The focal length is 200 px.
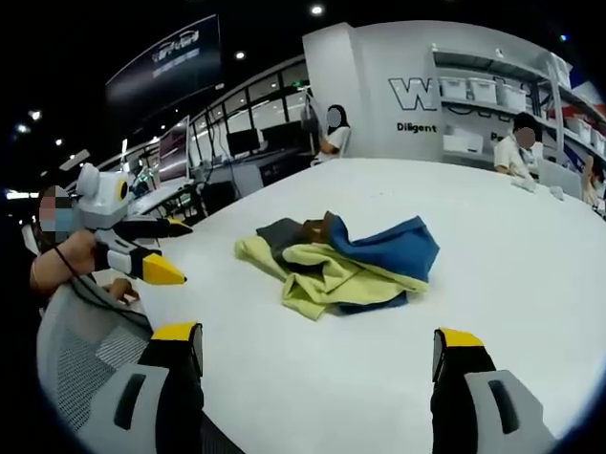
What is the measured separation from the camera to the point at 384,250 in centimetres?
21.4

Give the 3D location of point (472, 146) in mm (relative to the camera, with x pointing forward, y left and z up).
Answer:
(1410, -1731, 870)

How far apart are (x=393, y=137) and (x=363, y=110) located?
0.521 metres

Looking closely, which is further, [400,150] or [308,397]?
[400,150]

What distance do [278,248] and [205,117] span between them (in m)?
6.051

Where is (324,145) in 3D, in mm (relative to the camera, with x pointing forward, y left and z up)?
(2093, -228, 899)

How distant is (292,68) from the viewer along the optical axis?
9.375 feet

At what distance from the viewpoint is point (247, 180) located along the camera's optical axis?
90.19 inches

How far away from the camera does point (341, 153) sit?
78.70 inches

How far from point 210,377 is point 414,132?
2793 millimetres

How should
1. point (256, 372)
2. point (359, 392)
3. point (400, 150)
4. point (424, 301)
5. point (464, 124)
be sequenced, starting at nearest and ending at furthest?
point (359, 392) < point (256, 372) < point (424, 301) < point (464, 124) < point (400, 150)

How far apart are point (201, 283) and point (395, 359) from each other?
1.048 feet

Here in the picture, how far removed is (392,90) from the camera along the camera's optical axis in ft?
6.418

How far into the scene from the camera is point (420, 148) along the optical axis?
211.6 cm

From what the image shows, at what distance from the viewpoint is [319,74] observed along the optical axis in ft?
6.991

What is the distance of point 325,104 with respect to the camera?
2289 mm

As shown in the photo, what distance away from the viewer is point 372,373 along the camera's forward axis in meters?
0.142

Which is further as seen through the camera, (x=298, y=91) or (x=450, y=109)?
(x=298, y=91)

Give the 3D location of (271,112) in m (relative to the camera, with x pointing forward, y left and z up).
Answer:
(3.574, 0.651, 2.319)

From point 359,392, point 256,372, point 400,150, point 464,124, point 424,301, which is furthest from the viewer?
point 400,150

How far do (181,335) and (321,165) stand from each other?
1050mm

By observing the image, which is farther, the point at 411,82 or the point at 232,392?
the point at 411,82

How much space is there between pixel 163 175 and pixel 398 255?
0.938 m
